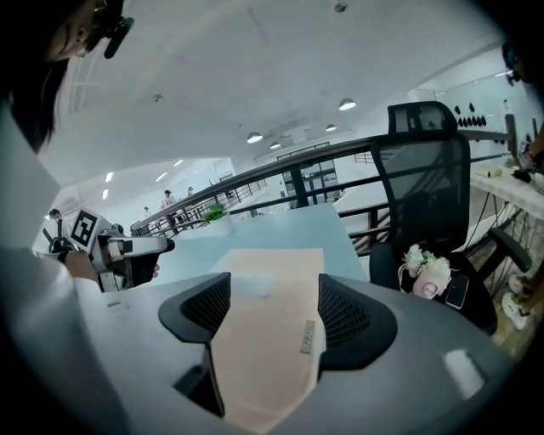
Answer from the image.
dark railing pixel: (280, 166)
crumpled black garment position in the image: not in view
